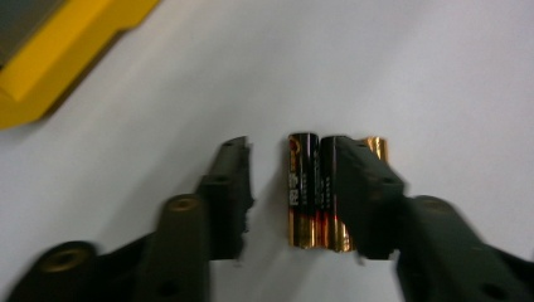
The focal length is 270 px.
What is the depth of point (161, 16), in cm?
14.7
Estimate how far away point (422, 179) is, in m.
0.13
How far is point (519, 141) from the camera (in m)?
0.13
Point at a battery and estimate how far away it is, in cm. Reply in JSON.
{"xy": [302, 175], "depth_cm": 11.4}
